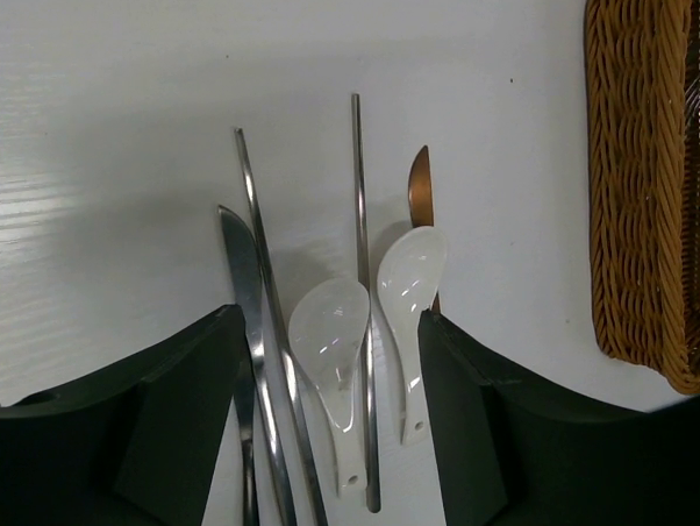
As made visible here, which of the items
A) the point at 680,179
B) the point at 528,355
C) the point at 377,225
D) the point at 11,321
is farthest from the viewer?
the point at 528,355

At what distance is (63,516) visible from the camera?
6.2cm

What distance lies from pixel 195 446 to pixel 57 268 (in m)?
0.110

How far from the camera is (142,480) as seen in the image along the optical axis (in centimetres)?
8.0

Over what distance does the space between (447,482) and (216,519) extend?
160 millimetres

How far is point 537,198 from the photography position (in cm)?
29.6

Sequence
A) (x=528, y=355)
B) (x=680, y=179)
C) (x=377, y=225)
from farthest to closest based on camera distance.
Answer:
(x=528, y=355) > (x=680, y=179) > (x=377, y=225)

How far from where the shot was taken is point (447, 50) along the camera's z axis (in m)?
0.247

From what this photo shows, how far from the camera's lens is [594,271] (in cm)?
32.9

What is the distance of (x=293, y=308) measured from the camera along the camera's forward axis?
22.5 cm

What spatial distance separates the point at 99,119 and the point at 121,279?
64 mm

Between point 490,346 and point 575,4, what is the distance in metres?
0.223

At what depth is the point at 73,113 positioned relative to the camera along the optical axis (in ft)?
0.560

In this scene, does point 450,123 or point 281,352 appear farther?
point 450,123

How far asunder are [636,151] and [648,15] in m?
0.075

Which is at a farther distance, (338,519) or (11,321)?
(338,519)

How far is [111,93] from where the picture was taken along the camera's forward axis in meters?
0.175

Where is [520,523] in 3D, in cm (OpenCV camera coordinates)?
(2.7, 4.1, 7.1)

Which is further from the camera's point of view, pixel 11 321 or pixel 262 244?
pixel 262 244

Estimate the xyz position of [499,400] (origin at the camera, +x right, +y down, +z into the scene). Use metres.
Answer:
(0.025, 0.023, 0.076)

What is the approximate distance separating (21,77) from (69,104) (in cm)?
1.6

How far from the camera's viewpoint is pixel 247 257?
0.209 m

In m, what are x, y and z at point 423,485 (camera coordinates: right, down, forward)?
(0.046, 0.139, 0.283)
